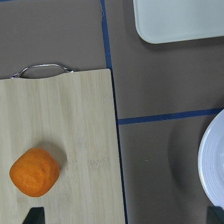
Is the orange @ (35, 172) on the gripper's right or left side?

For the orange @ (35, 172), it's left.

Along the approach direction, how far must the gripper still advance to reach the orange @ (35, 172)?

It's 246 millimeters.

